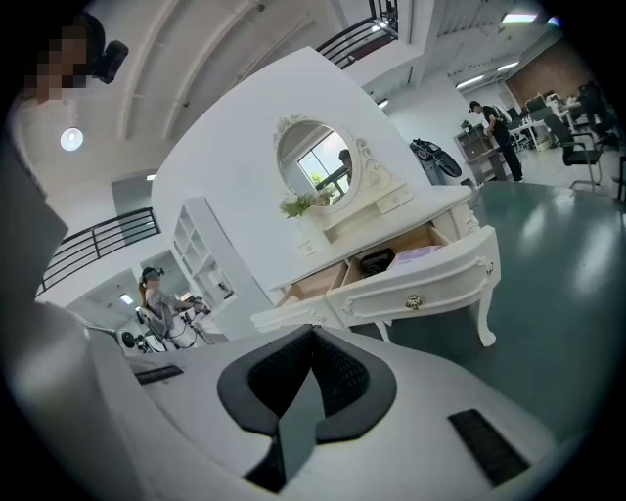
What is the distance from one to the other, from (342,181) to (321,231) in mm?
336

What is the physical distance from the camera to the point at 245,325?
121.1cm

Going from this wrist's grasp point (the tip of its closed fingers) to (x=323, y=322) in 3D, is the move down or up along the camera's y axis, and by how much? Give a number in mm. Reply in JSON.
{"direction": "down", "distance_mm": 150}

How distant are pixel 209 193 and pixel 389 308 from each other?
1.787m

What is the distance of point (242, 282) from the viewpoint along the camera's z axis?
1.380 m

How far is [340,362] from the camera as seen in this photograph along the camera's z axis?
0.070m

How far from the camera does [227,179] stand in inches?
45.58

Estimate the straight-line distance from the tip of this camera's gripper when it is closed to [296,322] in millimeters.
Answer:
369

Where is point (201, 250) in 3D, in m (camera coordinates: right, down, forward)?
(-1.199, -0.003, 1.364)

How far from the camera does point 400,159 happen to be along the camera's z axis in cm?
63.7

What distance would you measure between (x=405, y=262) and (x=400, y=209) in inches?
13.75

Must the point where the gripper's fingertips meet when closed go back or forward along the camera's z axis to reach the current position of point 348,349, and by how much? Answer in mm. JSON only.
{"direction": "back", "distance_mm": 37}

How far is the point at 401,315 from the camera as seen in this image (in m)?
0.280

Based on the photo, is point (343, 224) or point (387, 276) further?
point (343, 224)

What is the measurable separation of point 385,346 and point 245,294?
1.518m

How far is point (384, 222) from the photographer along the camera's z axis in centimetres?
54.7

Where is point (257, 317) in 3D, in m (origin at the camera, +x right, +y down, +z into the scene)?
(-0.209, 0.255, 0.512)

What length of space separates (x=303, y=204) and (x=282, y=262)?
641 millimetres

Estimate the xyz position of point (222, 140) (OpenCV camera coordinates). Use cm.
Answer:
(-81.3, -99.0, 102.5)

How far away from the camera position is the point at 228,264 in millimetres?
1341

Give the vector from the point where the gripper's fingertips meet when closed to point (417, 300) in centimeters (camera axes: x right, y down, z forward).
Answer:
(20.5, 4.3, 13.2)

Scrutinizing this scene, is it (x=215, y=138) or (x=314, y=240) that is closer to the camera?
(x=314, y=240)

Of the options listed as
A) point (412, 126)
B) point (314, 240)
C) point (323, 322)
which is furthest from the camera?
point (412, 126)

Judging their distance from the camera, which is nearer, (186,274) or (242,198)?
(242,198)

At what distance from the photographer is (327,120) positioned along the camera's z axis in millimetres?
678

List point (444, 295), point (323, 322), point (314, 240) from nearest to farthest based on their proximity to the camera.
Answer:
point (444, 295) → point (323, 322) → point (314, 240)

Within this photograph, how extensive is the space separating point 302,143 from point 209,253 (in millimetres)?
1251
